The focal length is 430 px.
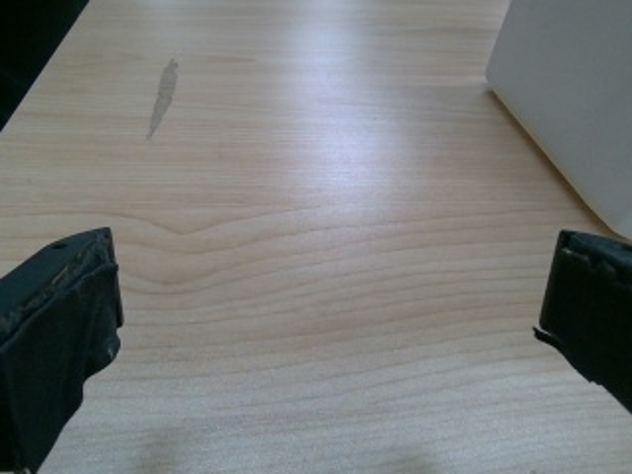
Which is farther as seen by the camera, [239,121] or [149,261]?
[239,121]

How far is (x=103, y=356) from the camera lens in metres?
0.080

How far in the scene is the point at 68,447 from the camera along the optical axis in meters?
0.104

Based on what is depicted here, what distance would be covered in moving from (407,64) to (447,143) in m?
0.102

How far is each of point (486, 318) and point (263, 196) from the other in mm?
99

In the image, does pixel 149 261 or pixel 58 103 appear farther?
pixel 58 103

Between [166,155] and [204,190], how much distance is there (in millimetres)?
32

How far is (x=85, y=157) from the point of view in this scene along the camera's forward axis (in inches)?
7.35

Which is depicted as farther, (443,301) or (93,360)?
(443,301)

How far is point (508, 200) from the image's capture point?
20.5 cm

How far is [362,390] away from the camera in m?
0.128

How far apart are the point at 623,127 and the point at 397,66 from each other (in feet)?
0.505

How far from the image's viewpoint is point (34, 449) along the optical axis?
59 mm

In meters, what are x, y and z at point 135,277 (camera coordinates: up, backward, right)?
(-0.014, -0.144, -0.063)

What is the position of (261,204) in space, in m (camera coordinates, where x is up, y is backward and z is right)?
(0.014, -0.180, -0.023)

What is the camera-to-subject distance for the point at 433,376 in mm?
134

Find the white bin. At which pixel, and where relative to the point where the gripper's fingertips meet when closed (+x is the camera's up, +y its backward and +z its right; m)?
(607, 109), offset (0.062, -0.082, 0.124)

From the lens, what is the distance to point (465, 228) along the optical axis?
0.614 ft
